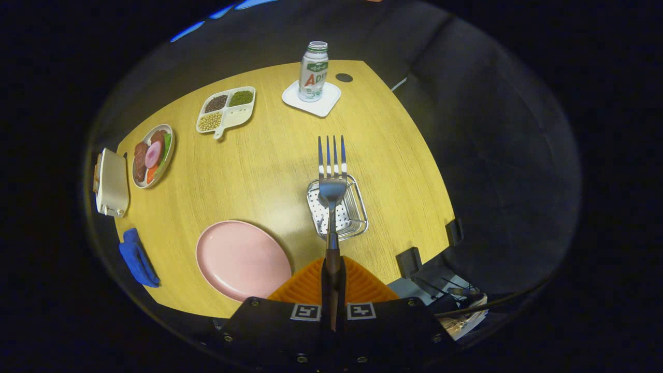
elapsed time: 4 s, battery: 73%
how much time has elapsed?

4 seconds

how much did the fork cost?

can't tell from the photo

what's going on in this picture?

a gripper is holding a fork over a wooden table with a pink plate, a can, a wire basket and some food on it.

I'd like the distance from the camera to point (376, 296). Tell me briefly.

From where the picture was taken, point (376, 296) is about 76 millimetres away.

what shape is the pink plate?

it looks oval from this angle.

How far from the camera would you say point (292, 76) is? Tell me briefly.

Relative to the camera, point (292, 76) sits at a depth of 390 millimetres.

